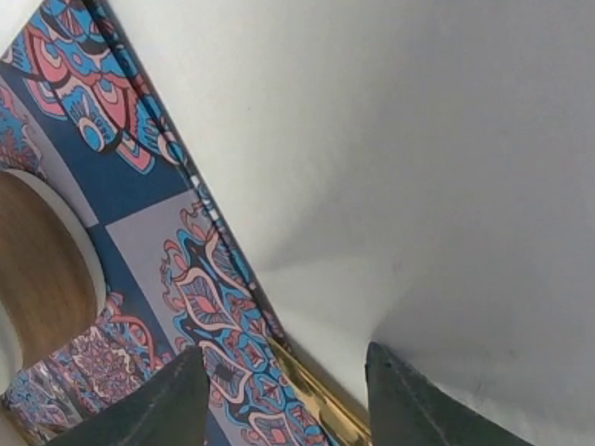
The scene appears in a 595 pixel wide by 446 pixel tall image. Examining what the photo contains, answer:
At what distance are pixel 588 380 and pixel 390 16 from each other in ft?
0.263

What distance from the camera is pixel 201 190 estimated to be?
0.162 m

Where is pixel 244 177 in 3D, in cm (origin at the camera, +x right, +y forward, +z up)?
(-1.3, 15.2, 1.1)

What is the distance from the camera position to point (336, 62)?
122 mm

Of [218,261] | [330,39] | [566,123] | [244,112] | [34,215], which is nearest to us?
[566,123]

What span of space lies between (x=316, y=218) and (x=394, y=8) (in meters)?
0.051

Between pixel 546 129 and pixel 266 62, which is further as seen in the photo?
pixel 266 62

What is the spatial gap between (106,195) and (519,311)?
13.0 cm

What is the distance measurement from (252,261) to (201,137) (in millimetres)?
36

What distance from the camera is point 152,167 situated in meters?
0.168

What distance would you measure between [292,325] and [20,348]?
92 millimetres

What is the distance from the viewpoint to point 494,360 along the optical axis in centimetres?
12.9

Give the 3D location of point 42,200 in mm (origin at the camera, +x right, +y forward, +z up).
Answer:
(-86, 202, 8)

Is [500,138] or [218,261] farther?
[218,261]

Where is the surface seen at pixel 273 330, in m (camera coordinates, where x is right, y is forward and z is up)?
(-0.007, 0.169, -0.031)

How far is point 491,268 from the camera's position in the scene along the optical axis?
0.120 meters

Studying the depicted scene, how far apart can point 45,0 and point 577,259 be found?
14.2cm

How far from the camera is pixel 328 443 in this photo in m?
0.175

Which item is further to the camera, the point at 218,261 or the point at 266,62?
the point at 218,261

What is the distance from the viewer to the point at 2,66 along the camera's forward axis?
188 mm

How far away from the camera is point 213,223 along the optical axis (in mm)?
163

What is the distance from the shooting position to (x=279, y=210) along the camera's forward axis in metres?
0.149

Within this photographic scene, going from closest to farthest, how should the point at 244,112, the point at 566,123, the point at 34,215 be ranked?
the point at 566,123 < the point at 244,112 < the point at 34,215
